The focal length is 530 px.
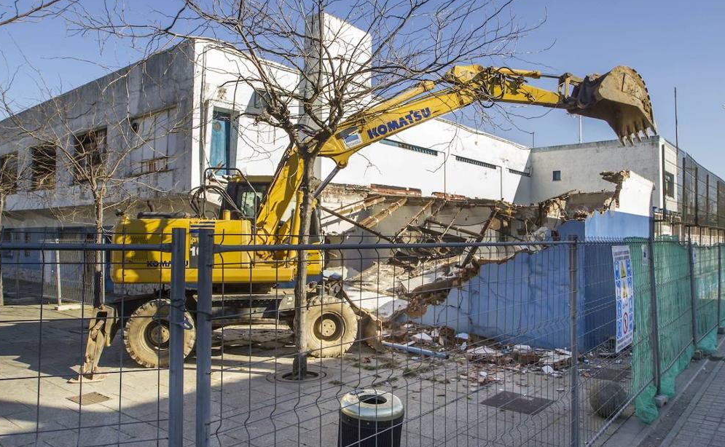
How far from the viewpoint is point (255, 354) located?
9.24 meters

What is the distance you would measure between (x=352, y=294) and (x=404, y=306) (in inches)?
42.1

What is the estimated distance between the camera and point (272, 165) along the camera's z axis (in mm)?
14850

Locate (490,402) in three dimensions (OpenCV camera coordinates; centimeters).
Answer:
(147, 207, 601)

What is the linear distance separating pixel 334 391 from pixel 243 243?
281cm

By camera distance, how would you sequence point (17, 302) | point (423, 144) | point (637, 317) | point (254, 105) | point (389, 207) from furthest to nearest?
point (423, 144)
point (389, 207)
point (254, 105)
point (637, 317)
point (17, 302)

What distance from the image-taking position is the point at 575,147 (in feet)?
100

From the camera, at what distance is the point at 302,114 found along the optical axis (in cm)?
731

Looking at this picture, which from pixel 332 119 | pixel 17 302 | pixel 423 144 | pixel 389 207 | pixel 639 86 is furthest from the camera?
pixel 423 144

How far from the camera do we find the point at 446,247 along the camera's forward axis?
284 cm

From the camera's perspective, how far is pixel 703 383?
6766 millimetres

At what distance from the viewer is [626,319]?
16.5 feet

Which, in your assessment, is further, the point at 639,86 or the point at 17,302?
the point at 639,86

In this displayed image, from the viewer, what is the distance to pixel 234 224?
26.0 ft

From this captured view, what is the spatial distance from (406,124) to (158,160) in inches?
309

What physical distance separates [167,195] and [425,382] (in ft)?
29.6

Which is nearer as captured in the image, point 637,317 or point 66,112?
point 637,317

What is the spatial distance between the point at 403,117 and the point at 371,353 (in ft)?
13.3

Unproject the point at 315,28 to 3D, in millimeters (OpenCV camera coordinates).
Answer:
(-682, -2848, 7916)

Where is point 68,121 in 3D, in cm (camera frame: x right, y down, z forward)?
(-880, -306, 1652)

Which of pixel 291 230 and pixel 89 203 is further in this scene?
pixel 89 203

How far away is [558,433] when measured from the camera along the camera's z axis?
484 centimetres

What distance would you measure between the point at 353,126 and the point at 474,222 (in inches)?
447
